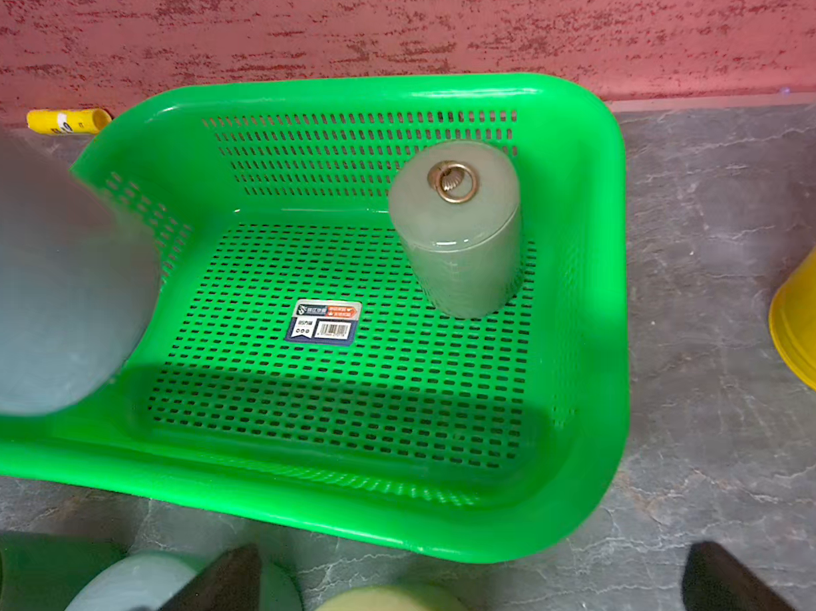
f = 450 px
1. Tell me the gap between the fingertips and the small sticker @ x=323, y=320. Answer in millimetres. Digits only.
273
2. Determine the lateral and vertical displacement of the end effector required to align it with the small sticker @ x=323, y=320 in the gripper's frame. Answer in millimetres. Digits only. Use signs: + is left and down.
(109, 67)
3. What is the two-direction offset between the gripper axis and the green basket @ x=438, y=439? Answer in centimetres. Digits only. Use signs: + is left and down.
(1.8, 10.8)
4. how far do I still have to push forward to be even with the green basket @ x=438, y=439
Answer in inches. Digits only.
6.4
